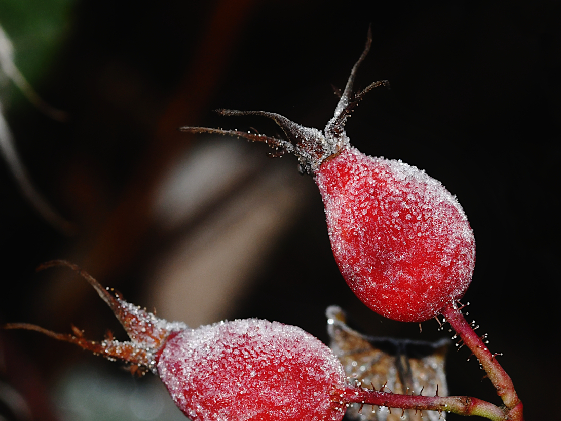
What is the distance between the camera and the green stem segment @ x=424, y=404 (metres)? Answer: about 0.09 metres
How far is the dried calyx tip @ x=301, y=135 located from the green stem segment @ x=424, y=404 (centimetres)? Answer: about 3 centimetres
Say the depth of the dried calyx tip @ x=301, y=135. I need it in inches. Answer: about 4 inches
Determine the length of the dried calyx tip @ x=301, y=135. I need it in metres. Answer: about 0.02 metres
